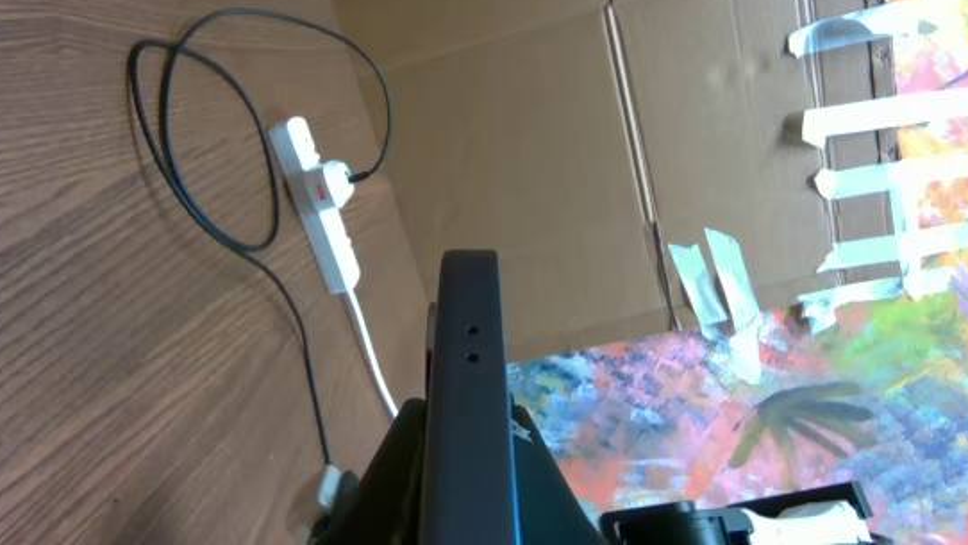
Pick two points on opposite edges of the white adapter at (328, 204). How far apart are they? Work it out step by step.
Physical size ≈ 20.3 cm
Edge pixels: (295, 116), (356, 280)
Apparent size = sqrt((356 - 295)^2 + (280 - 116)^2) = 175 px
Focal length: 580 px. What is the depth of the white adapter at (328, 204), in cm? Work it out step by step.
Depth = focal length * physical size / apparent size = 580 * 20.3 / 175 = 67.3 cm
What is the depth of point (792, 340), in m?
1.078
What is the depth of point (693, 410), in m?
1.136
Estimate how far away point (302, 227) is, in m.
0.649
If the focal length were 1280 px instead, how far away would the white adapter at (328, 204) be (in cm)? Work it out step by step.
Depth = focal length * physical size / apparent size = 1280 * 20.3 / 175 = 148.5 cm
